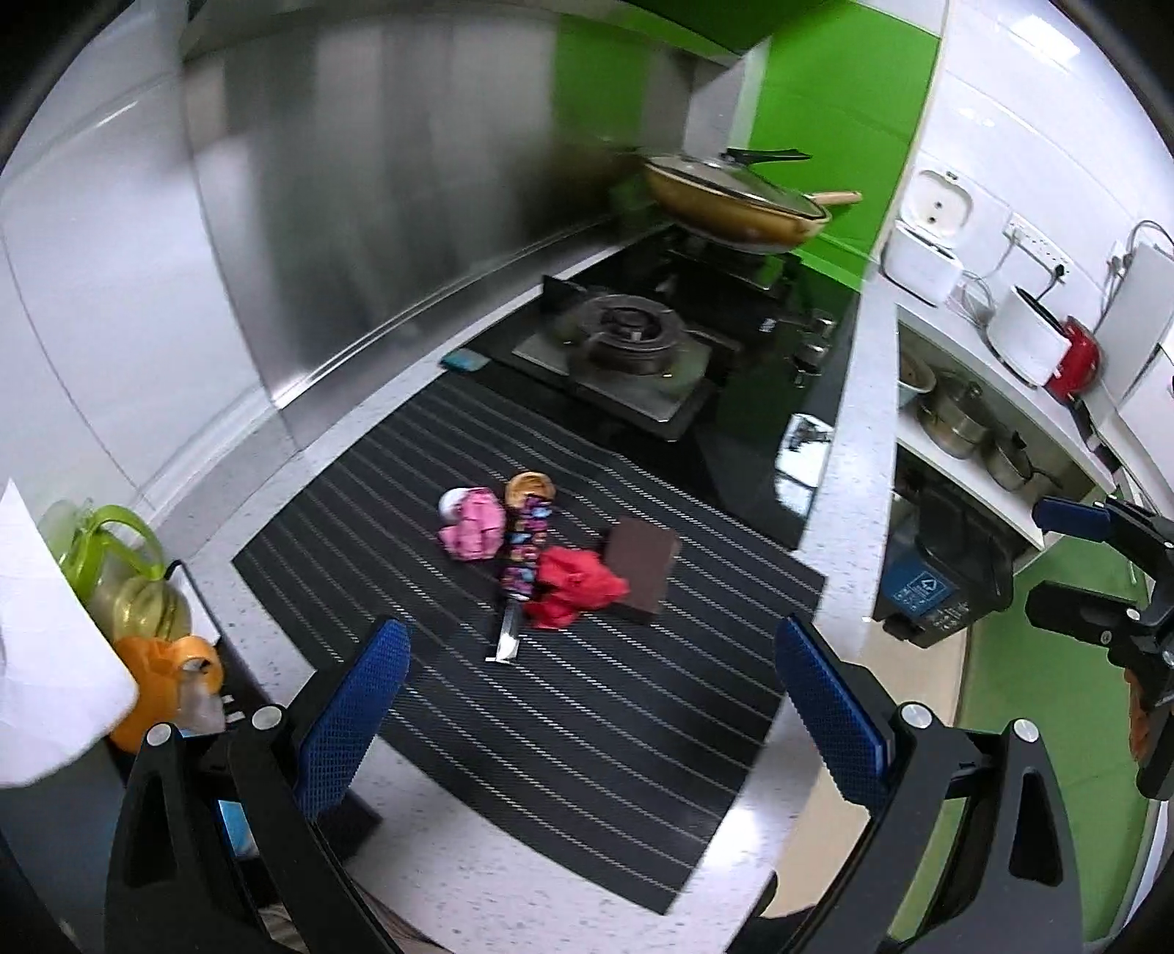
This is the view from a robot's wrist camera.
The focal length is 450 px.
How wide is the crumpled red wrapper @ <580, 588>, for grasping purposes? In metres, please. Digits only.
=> 0.061
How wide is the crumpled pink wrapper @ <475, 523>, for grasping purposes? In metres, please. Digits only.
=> 0.038
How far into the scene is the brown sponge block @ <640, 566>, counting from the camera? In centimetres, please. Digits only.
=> 32.1
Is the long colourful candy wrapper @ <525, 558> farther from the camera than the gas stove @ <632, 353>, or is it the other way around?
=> gas stove
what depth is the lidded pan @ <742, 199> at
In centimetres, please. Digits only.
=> 50.2
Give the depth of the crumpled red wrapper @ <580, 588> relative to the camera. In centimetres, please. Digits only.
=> 29.3
